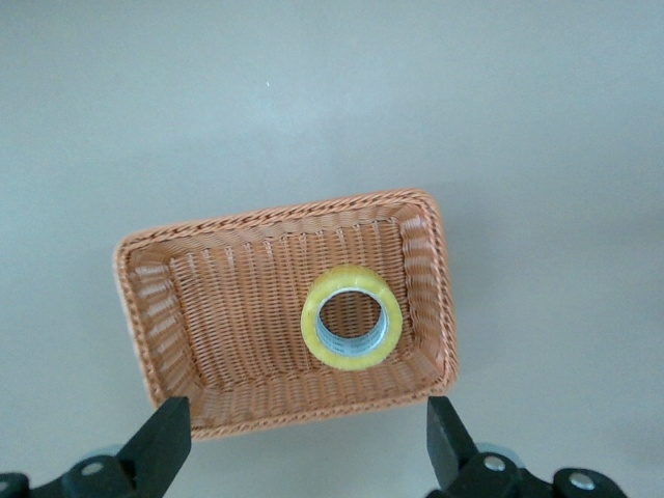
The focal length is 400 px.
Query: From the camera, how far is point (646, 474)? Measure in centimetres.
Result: 56.5 cm
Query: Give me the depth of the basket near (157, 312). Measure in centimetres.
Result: 44.3 cm
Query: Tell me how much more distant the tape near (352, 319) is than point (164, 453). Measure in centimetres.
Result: 36.6 cm
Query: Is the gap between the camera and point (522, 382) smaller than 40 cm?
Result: no
